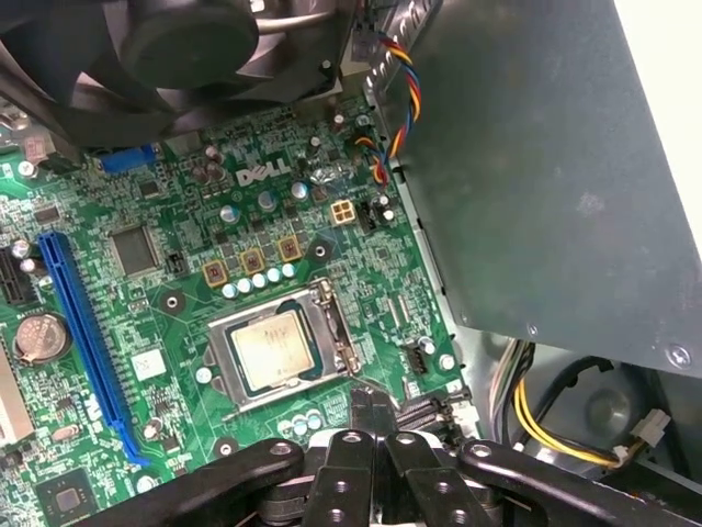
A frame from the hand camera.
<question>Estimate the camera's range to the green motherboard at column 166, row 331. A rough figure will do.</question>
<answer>about 21 cm</answer>
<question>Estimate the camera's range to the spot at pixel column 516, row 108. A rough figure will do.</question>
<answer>about 13 cm</answer>
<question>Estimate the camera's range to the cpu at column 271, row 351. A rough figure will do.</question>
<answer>about 21 cm</answer>
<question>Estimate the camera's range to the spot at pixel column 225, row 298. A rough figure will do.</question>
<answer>about 21 cm</answer>
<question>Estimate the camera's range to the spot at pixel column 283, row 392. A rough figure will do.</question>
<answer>about 21 cm</answer>
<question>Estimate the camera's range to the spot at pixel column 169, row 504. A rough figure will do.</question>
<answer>about 8 cm</answer>
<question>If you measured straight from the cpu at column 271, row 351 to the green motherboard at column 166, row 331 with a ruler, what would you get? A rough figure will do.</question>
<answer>about 5 cm</answer>
